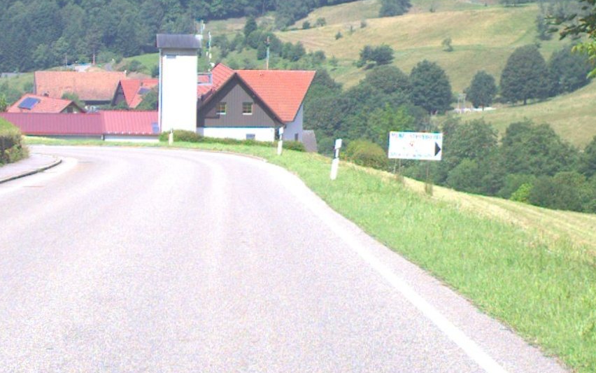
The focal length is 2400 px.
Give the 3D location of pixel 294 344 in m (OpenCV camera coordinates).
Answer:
(-0.02, 1.04, 15.97)

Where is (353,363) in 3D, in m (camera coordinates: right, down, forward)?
(0.34, 1.08, 14.78)

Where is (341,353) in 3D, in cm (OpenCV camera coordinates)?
(28, 106, 1545)

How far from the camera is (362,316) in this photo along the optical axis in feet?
60.0

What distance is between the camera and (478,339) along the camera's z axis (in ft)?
54.4

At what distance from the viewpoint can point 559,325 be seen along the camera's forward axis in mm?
17120

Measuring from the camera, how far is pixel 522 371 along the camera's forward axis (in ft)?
47.6

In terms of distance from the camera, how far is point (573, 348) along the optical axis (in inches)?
628

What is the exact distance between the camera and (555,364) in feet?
49.1

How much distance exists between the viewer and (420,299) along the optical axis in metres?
19.9

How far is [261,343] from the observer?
15943 millimetres

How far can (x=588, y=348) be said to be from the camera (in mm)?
15524
